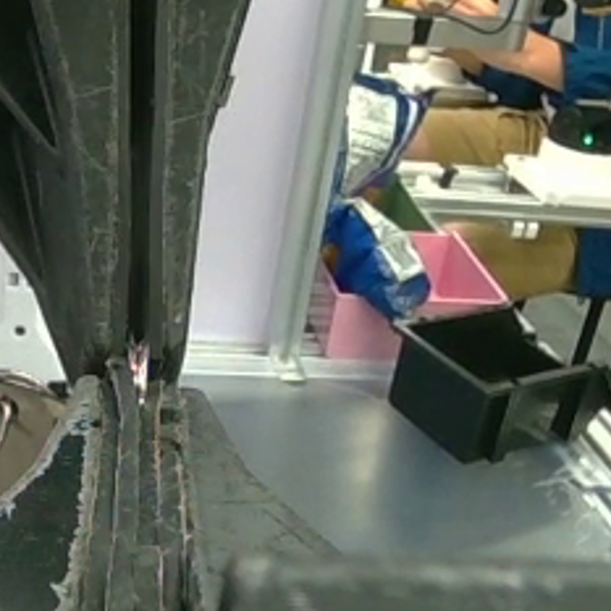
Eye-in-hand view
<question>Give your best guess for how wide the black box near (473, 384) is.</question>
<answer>From the image, the width of the black box near (473, 384) is estimated at 0.17 metres.</answer>
